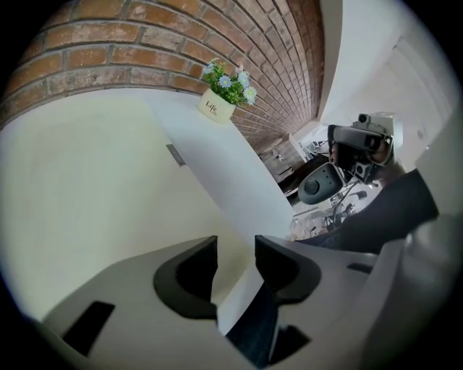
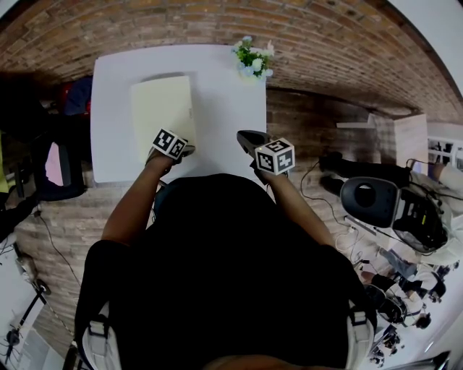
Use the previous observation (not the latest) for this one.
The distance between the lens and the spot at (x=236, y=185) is 10.5 in.
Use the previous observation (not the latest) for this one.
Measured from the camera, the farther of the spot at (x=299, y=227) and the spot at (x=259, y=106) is the spot at (x=299, y=227).
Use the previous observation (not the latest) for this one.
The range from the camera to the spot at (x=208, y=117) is 13.0 in.
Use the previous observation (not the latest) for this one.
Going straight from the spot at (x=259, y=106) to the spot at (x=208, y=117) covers 21.9 in.
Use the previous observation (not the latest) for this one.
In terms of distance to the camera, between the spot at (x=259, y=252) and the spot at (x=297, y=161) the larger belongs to the spot at (x=297, y=161).
